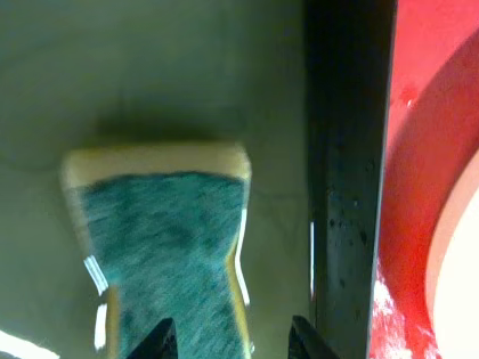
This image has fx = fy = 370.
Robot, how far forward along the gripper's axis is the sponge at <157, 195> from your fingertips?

Approximately 3.0 centimetres.

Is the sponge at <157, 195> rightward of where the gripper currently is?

No.

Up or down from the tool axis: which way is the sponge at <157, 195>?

Up.

